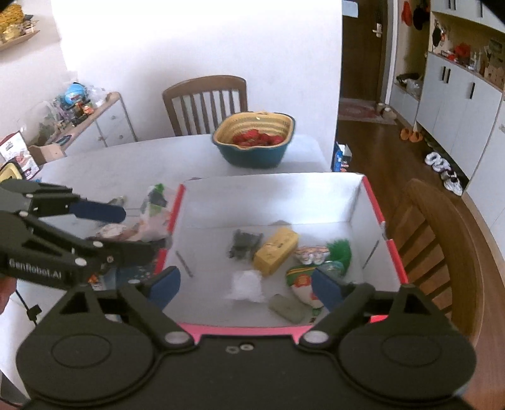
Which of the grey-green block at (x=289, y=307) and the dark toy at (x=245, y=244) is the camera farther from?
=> the dark toy
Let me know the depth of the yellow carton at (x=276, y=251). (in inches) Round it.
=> ~13 inches
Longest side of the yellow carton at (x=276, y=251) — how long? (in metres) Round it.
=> ~0.08 metres
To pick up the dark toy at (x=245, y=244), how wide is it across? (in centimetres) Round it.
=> ~4 centimetres
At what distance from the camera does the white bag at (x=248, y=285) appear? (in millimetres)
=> ~326 millimetres
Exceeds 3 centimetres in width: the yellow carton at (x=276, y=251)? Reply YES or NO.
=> YES
